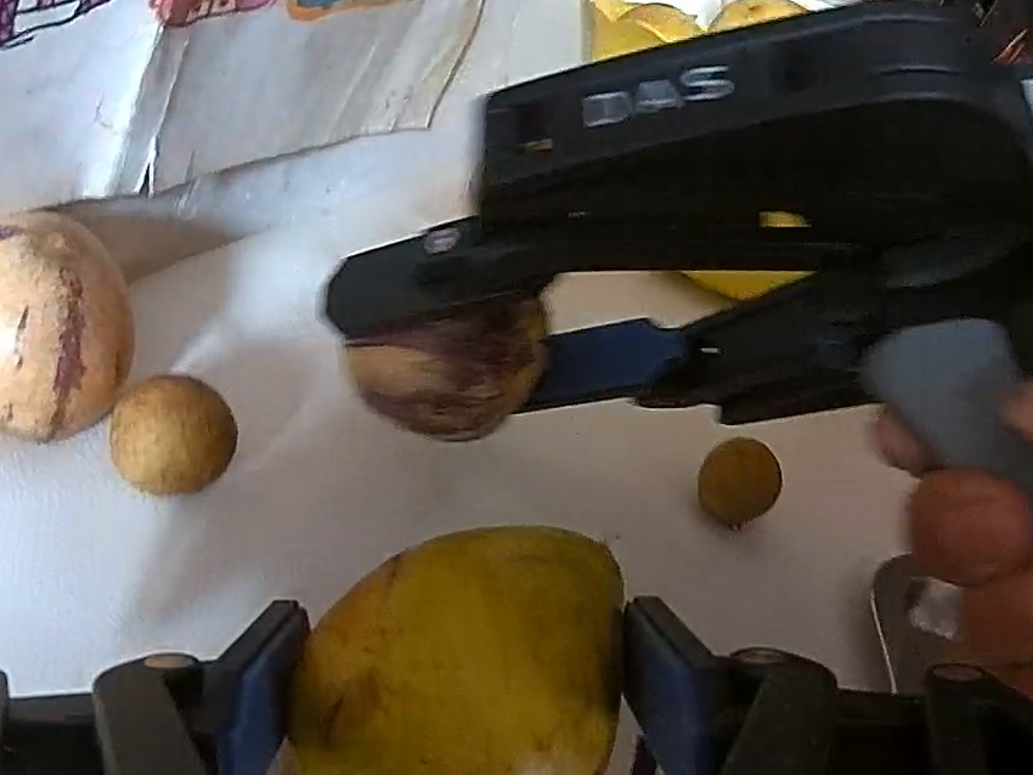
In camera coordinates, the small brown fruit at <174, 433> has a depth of 18 centimeters.
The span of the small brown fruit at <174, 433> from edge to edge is 3 centimeters.
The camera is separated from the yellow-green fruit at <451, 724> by 11 centimeters.
